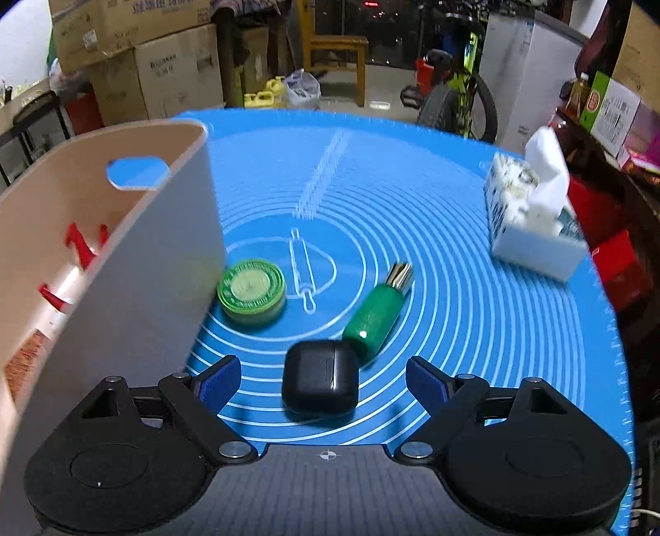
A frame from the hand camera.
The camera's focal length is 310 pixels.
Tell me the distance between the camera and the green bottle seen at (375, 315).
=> 7.6 inches
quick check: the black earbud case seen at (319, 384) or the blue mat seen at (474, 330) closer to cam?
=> the black earbud case
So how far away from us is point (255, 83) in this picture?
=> 48.7 inches
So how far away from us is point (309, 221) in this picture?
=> 11.1 inches
